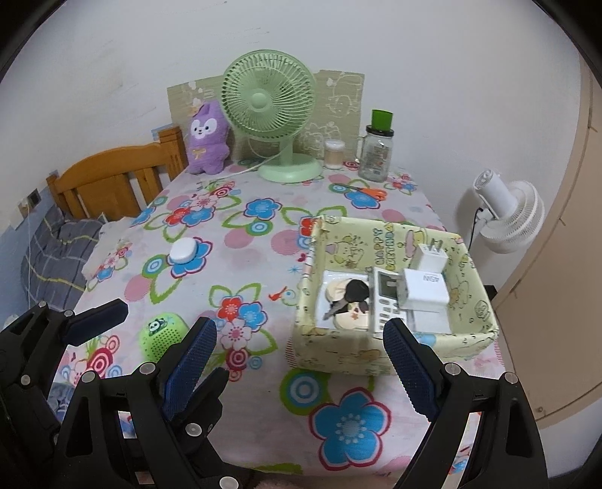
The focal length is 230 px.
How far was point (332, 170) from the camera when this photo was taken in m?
0.60

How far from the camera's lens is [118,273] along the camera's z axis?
331mm

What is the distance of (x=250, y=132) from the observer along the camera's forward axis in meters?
0.45

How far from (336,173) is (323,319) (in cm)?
44.0

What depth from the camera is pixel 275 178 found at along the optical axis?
21.42 inches

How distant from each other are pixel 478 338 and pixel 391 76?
66.4 centimetres

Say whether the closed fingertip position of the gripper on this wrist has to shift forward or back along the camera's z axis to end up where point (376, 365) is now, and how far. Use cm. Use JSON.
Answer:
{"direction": "forward", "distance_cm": 5.8}

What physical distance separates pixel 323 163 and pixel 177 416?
25.86 inches

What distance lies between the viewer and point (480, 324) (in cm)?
17.4

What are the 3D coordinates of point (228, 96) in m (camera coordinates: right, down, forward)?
(-0.147, -0.337, 0.382)

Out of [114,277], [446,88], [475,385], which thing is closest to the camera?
[475,385]

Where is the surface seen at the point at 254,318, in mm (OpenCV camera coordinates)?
(-56, 76, 282)

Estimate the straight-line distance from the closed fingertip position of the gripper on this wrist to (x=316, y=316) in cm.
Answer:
14.9

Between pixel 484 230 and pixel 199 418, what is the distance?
858mm

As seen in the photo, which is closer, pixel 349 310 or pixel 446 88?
pixel 349 310

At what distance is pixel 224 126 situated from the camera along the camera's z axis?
0.54 m

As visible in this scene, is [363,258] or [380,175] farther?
[380,175]

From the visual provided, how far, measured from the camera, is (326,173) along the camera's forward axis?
58.0cm

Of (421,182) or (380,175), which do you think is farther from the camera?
(421,182)

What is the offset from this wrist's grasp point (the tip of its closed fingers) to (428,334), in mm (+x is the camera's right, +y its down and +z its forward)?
(102, 25, 28)

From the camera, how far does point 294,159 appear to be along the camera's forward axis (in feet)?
1.96

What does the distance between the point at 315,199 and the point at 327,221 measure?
23.1 cm

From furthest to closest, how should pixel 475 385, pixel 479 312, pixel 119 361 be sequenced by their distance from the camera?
1. pixel 119 361
2. pixel 479 312
3. pixel 475 385

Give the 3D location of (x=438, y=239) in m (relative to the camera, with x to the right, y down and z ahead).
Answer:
(0.176, -0.023, 0.256)

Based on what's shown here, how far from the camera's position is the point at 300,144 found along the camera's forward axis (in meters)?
0.64

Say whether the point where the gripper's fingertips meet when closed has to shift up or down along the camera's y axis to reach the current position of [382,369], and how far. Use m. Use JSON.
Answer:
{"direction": "down", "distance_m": 0.071}

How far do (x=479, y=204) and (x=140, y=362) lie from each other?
3.594 ft
